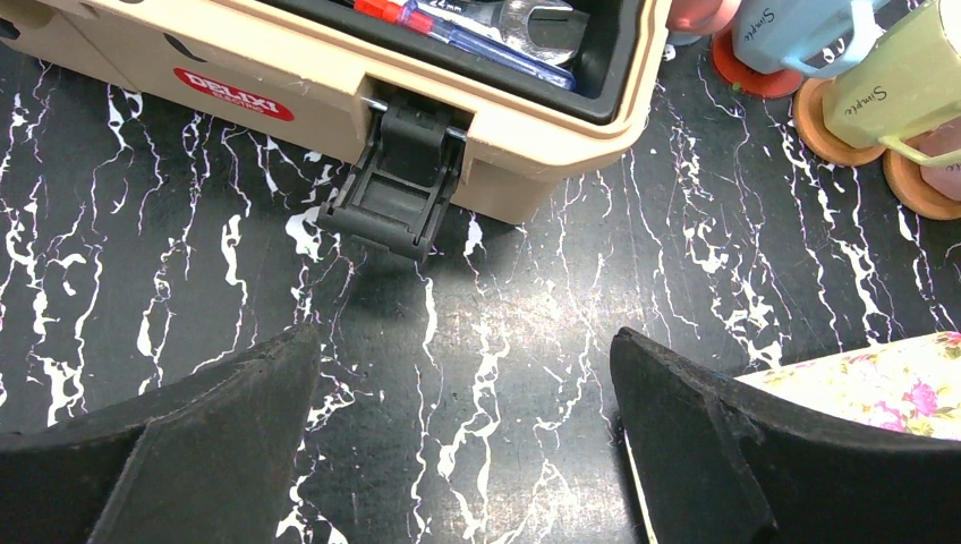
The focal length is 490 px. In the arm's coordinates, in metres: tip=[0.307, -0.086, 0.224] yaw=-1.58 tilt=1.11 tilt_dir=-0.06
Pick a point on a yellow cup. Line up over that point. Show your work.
Yellow cup: pixel (892, 99)
Spot straight below the gripper: (436, 368)
Offset right in the image ≈ 0.325 m
Offset up in the image ≈ 0.193 m
Image right, in the arm's axes = (cos(yaw), sin(yaw)) = (cos(-1.58), sin(-1.58)) = (-0.009, -1.000)
Image up, in the arm's axes = (-sin(yaw), cos(yaw)) = (1.000, -0.009)
Move = offset right · image right + offset up · image up = 0.325 · (-0.009, -1.000) + 0.193 · (1.000, -0.009) = (0.190, -0.327) m
New position = tip + move = (0.307, -0.086) + (0.190, -0.327) = (0.497, -0.413) m
Distance to move = √(0.190² + (-0.327)²) = 0.378 m
Lined up before moving (within 0.02 m)? 0.378 ≥ 0.02, so no
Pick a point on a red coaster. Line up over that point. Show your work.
Red coaster: pixel (765, 85)
Spot straight below the gripper: (436, 368)
Offset right in the image ≈ 0.283 m
Offset up in the image ≈ 0.247 m
Image right, in the arm's axes = (cos(yaw), sin(yaw)) = (cos(-1.58), sin(-1.58)) = (-0.009, -1.000)
Image up, in the arm's axes = (-sin(yaw), cos(yaw)) = (1.000, -0.009)
Move = offset right · image right + offset up · image up = 0.283 · (-0.009, -1.000) + 0.247 · (1.000, -0.009) = (0.244, -0.285) m
New position = tip + move = (0.307, -0.086) + (0.244, -0.285) = (0.551, -0.371) m
Distance to move = √(0.244² + (-0.285)²) = 0.375 m
Lined up before moving (within 0.02 m)? 0.375 ≥ 0.02, so no
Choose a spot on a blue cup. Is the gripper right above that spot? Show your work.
Blue cup: pixel (785, 28)
Spot straight below the gripper: (436, 368)
Offset right in the image ≈ 0.256 m
Offset up in the image ≈ 0.252 m
Image right, in the arm's axes = (cos(yaw), sin(yaw)) = (cos(-1.58), sin(-1.58)) = (-0.009, -1.000)
Image up, in the arm's axes = (-sin(yaw), cos(yaw)) = (1.000, -0.009)
Move = offset right · image right + offset up · image up = 0.256 · (-0.009, -1.000) + 0.252 · (1.000, -0.009) = (0.250, -0.258) m
New position = tip + move = (0.307, -0.086) + (0.250, -0.258) = (0.557, -0.344) m
Distance to move = √(0.250² + (-0.258)²) = 0.359 m
Lined up (within 0.02 m)? 0.359 ≥ 0.02, so no
